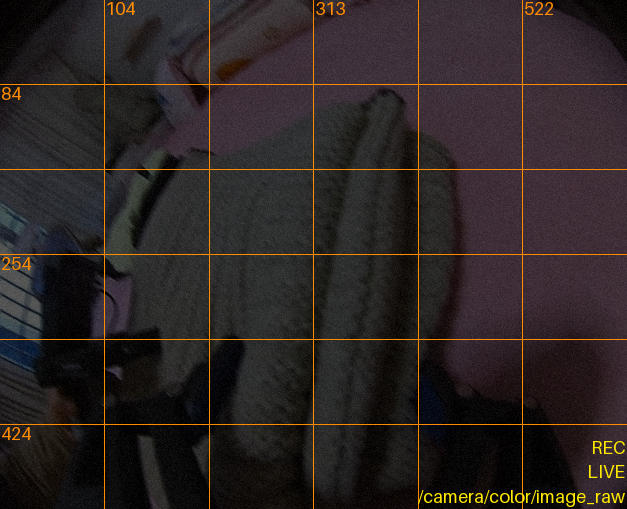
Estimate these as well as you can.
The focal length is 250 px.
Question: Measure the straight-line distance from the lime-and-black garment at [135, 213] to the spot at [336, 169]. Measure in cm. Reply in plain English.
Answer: 49.4 cm

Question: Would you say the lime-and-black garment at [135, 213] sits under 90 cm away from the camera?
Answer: yes

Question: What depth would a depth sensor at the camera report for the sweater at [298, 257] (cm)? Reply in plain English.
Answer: Looks like 8.4 cm.

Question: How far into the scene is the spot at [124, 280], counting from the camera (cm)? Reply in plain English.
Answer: Estimated at 43.0 cm.

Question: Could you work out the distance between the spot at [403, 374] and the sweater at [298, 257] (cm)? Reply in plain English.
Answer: It comes to 5.5 cm.

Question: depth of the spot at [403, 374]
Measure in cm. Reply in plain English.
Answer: The spot at [403, 374] sits about 7.5 cm away.

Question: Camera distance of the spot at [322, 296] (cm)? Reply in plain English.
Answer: It's 7.9 cm away.

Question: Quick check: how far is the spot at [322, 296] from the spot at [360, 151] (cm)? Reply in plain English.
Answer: Roughly 6.4 cm in a straight line.

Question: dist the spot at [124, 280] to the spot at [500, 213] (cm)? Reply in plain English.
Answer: About 61.2 cm apart.

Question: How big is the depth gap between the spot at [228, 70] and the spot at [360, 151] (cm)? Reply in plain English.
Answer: Looks like 73.1 cm.

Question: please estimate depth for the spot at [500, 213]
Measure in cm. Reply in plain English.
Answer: The camera is 9.2 cm from the spot at [500, 213].

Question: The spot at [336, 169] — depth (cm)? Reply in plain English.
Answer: It's roughly 9.5 cm from the lens.

